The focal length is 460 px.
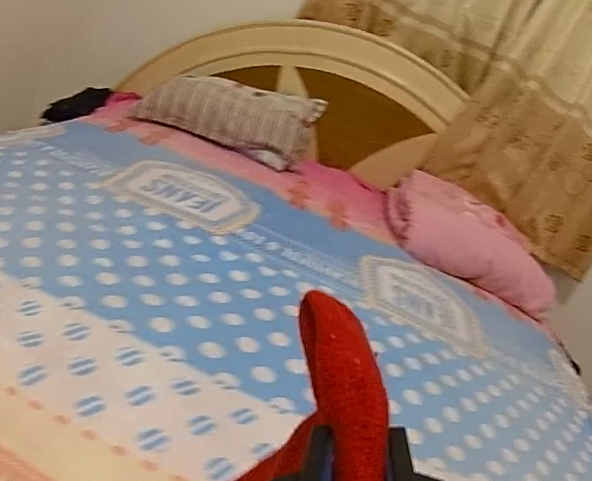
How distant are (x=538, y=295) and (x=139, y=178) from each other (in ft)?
3.837

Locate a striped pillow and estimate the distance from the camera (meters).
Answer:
(234, 120), 1.450 meters

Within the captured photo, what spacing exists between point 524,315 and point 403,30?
1125 millimetres

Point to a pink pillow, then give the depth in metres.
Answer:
(467, 242), 1.249 metres

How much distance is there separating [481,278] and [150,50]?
157.4 cm

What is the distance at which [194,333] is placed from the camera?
22.43 inches

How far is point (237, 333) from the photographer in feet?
1.990

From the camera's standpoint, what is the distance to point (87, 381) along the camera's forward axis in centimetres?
42.0

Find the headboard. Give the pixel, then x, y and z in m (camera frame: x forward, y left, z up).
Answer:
(326, 57), at (1.615, -0.097, 0.698)

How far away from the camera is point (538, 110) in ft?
4.903

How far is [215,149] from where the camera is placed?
4.591ft

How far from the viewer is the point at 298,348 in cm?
63.2

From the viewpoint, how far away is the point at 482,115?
1.542 meters

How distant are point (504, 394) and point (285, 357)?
44.7cm

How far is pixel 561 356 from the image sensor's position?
1077 mm

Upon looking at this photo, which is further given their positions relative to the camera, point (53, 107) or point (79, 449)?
point (53, 107)

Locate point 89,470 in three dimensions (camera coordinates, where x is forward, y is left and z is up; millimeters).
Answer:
(331, 190, -190)

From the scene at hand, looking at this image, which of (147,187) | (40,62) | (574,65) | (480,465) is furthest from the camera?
(40,62)

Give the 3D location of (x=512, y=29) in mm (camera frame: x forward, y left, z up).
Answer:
(1451, -773, 846)

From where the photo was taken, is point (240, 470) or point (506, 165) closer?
point (240, 470)
